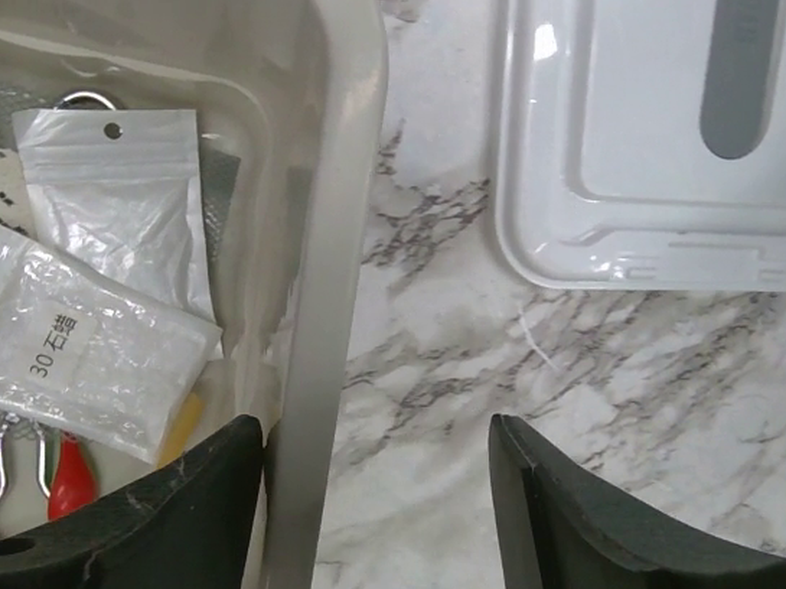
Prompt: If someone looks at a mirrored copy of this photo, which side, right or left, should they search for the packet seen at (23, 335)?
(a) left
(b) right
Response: b

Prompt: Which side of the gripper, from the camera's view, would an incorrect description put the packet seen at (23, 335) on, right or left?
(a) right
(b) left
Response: a

